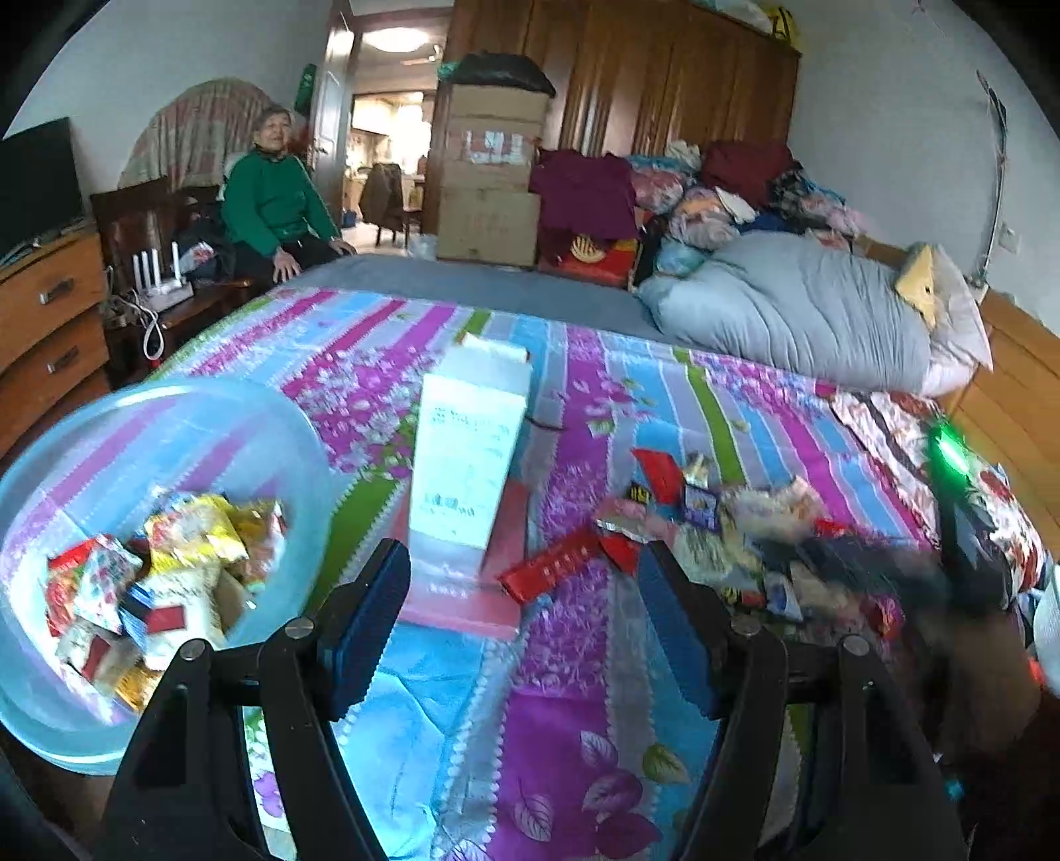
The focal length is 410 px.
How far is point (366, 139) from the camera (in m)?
3.664
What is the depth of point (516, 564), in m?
0.330
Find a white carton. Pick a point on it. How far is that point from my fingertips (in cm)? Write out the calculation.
Where the fingertips would meet: at (527, 547), depth ≈ 13.1 cm
White carton: at (472, 405), depth ≈ 23.1 cm
Ahead = object depth - fingertip depth = 23.1 - 13.1 = 10.0 cm
Right of the fingertips ≈ -3.2 cm
Down from the fingertips ≈ -5.5 cm
Straight-line distance = √(ahead² + right² + down²) = √(10.0² + (-3.2)² + (-5.5)²) = 11.9 cm
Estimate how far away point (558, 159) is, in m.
1.500
